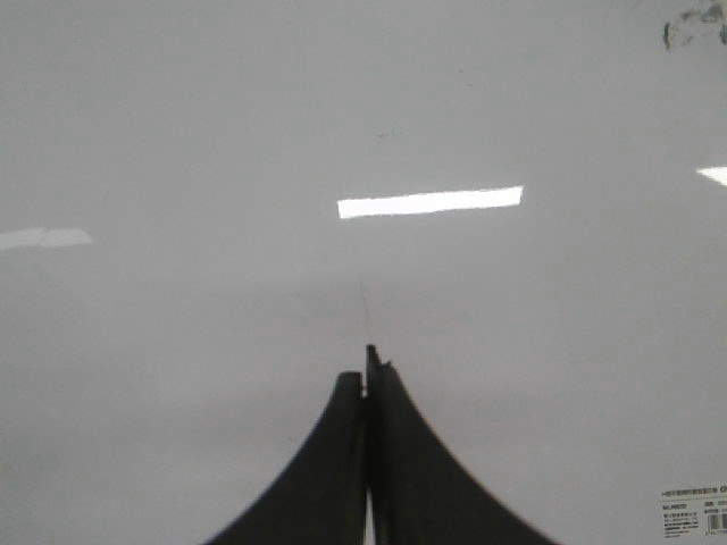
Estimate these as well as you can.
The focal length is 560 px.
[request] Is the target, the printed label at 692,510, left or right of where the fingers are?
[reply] Easy: right.
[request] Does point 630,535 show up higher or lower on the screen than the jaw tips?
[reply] Point 630,535 is lower in the shot.
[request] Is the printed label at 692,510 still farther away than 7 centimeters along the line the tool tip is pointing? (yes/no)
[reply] Yes
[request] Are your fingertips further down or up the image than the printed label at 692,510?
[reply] The fingertips are further up in the image.
